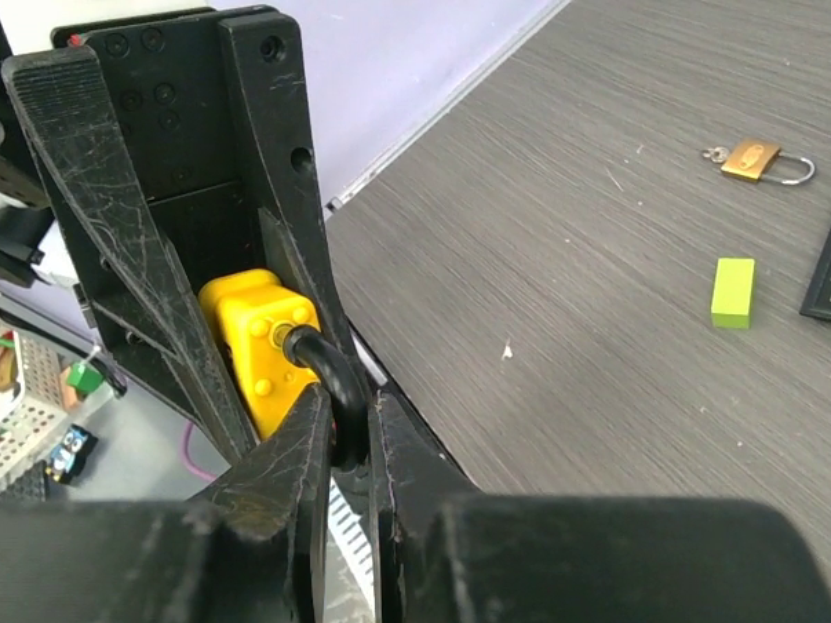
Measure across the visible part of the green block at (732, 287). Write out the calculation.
Real span ≈ 5.5 cm
Opposite edges: (729, 327), (735, 258)
Span in pixels = sqrt((735 - 729)^2 + (327 - 258)^2) = 69 px
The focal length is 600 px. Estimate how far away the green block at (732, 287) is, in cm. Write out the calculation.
Depth = focal length * real span / span in pixels = 600 * 5.5 / 69 = 47.8 cm
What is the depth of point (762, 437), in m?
0.422
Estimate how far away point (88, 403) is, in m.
0.819
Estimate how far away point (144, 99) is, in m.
0.172
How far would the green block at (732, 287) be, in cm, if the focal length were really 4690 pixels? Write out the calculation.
Depth = focal length * real span / span in pixels = 4690 * 5.5 / 69 = 373.8 cm
